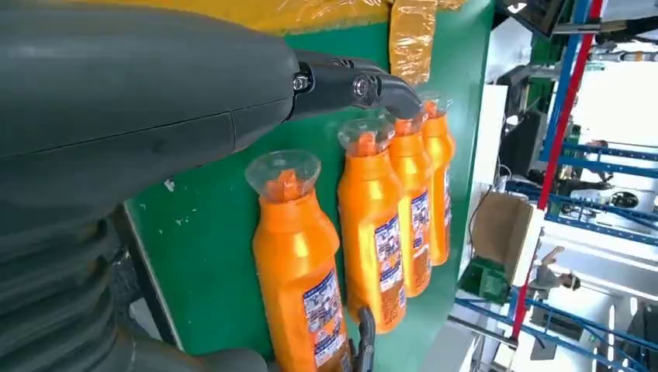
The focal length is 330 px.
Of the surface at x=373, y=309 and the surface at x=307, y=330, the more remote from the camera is the surface at x=373, y=309.
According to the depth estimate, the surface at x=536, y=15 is 675 mm from the camera.
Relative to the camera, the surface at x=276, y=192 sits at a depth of 266 mm.
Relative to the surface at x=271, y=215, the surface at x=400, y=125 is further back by 137 mm.
